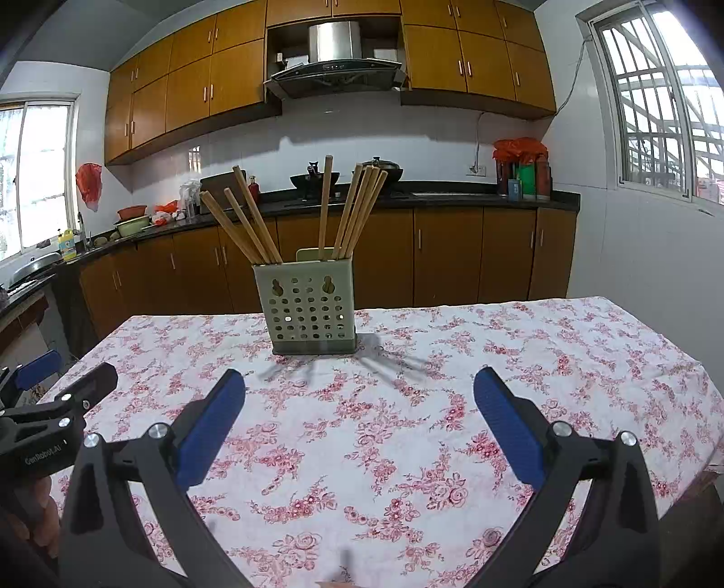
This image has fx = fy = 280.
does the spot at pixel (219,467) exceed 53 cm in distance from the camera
No.
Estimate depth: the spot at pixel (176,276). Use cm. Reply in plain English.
Along the camera's viewing axis, the spot at pixel (176,276) is 161 cm out.
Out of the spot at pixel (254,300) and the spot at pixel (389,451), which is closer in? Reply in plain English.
Looking at the spot at pixel (254,300) and the spot at pixel (389,451), what sits nearer the lens is the spot at pixel (389,451).
